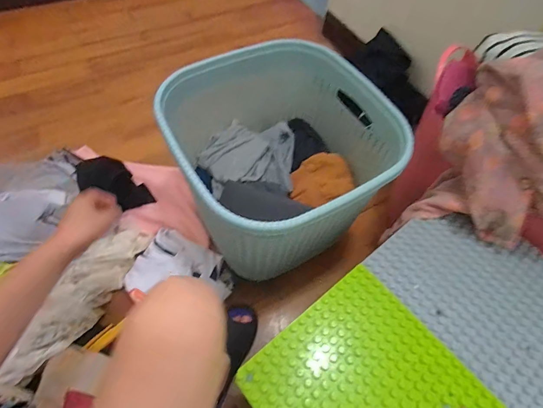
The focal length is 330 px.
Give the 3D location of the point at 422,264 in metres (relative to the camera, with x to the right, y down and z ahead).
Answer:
(0.244, 0.097, 0.531)

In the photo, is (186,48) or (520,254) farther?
(186,48)

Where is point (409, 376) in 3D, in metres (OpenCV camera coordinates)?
(0.188, 0.235, 0.447)

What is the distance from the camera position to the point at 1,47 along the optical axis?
1.275 meters

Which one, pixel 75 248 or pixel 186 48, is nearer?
pixel 75 248

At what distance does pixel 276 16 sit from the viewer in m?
1.372

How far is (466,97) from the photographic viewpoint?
1.824 feet

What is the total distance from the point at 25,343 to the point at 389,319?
0.666 m

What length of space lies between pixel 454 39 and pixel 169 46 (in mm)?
957

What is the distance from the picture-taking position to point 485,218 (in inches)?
20.51

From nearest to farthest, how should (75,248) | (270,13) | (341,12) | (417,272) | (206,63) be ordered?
(75,248) < (417,272) < (206,63) < (341,12) < (270,13)

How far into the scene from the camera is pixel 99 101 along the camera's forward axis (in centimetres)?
108.0

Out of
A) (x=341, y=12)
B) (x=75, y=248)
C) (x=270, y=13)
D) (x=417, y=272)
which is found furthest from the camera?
(x=270, y=13)

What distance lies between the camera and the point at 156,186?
0.935 m

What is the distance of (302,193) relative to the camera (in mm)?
769

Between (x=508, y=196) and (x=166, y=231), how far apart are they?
0.695 meters

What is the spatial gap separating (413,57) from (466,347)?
882 millimetres

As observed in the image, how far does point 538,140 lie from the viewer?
434 mm

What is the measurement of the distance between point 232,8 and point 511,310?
1.428 m

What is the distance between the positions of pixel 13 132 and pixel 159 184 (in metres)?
0.562

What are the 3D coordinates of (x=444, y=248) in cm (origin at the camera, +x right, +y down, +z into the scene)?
(29.0, 7.4, 55.0)

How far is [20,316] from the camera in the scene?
36.5 centimetres

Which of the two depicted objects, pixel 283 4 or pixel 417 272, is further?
pixel 283 4
